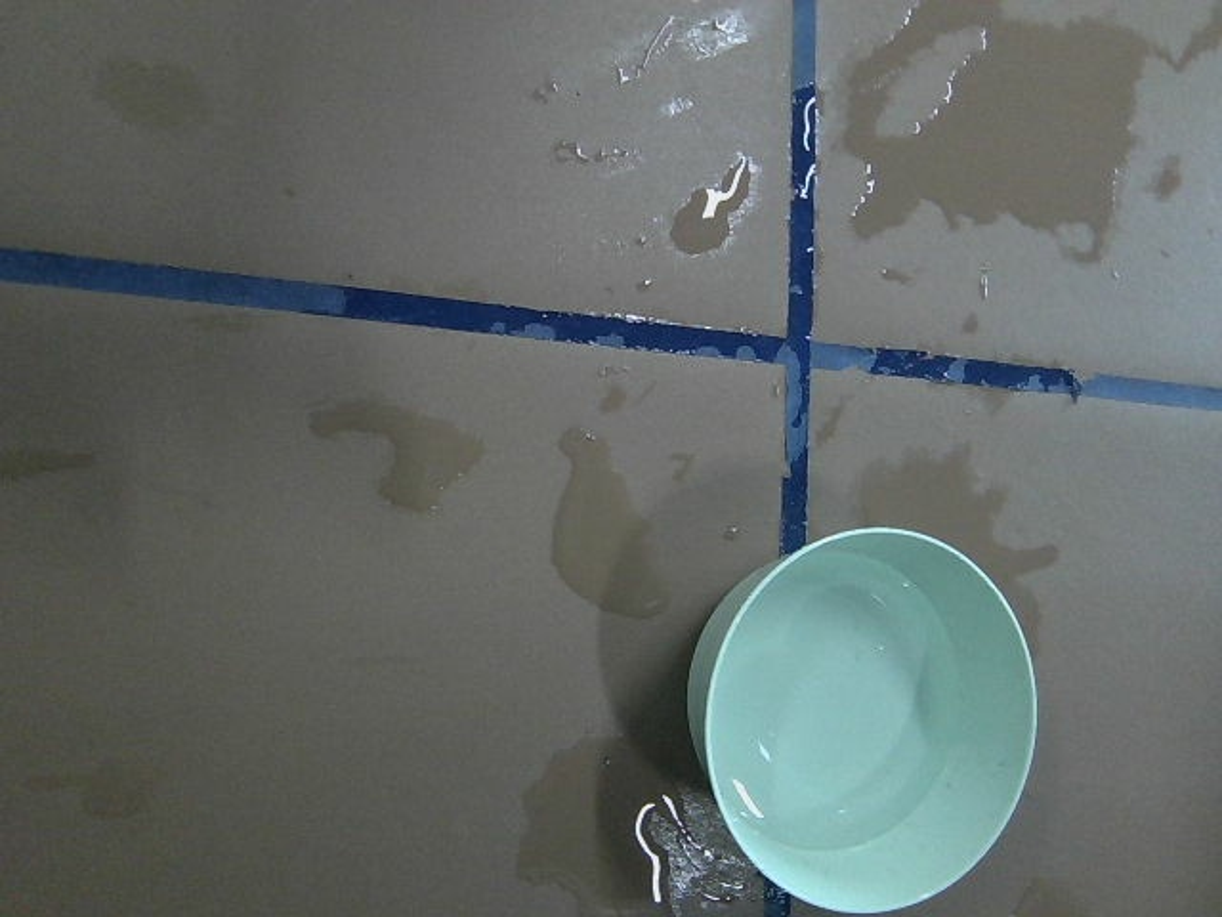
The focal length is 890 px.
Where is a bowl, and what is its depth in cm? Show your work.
Position in the image: (863, 679)
Opposite edges: (712, 785), (1027, 656)
Apparent size = sqrt((1027 - 712)**2 + (785 - 656)**2) = 340 px
True size ~ 11.4 cm
Distance = focal length * true size / apparent size = 890 * 11.4 / 340 = 29.8 cm
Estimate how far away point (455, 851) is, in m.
0.284
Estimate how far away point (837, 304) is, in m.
0.333
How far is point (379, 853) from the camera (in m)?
0.277
